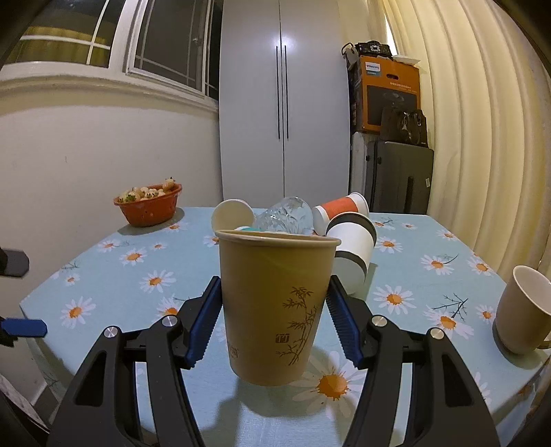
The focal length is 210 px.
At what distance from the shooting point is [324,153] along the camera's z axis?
1.486m

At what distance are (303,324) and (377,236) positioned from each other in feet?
1.085

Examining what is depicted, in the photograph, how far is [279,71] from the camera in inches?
50.42

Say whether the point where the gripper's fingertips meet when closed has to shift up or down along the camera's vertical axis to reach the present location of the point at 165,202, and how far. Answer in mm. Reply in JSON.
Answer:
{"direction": "up", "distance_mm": 95}

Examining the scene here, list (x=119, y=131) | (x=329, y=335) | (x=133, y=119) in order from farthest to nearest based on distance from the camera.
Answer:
(x=133, y=119), (x=119, y=131), (x=329, y=335)

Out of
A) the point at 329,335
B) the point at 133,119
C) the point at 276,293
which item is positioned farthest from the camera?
the point at 133,119

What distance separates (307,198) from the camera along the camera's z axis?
164.0 centimetres

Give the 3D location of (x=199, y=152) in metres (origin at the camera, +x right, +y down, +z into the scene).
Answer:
(-0.505, -0.528, 1.335)

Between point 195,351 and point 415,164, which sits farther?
point 415,164

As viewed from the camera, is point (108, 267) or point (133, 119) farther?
point (133, 119)

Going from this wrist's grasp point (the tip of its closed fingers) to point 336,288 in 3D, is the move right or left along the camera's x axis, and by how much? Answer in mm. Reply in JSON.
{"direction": "right", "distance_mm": 31}

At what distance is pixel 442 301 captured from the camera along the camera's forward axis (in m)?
0.186

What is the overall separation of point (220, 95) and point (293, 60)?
63.4cm

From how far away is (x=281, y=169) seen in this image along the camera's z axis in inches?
62.26

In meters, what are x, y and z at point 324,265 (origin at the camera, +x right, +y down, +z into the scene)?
(0.024, 0.017, 0.096)

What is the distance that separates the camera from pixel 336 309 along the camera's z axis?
9.5cm

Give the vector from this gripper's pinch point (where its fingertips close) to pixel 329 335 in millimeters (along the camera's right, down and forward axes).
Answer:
(51, 63, 45)

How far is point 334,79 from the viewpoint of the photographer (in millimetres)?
1248

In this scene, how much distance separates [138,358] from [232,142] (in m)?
1.676

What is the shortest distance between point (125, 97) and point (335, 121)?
1.358 m

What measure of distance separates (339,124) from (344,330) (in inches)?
63.31

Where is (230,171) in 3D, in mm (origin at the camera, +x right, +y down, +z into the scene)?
(-342, -458, 1642)

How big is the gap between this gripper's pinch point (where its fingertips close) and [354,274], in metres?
0.114

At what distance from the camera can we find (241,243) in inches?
3.41

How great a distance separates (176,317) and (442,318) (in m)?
0.252

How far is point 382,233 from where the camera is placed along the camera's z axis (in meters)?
0.378

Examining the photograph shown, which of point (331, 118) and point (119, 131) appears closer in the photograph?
point (119, 131)
